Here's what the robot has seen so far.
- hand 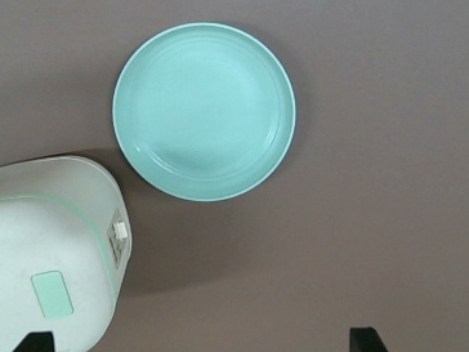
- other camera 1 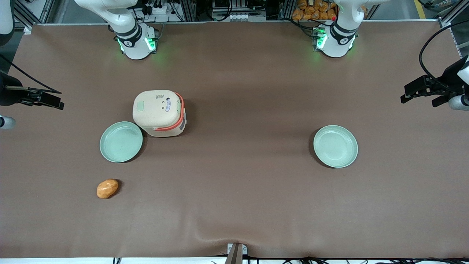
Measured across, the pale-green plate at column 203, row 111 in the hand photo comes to 8 inches.
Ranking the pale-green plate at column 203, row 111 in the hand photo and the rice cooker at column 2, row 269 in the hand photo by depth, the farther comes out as the pale-green plate.
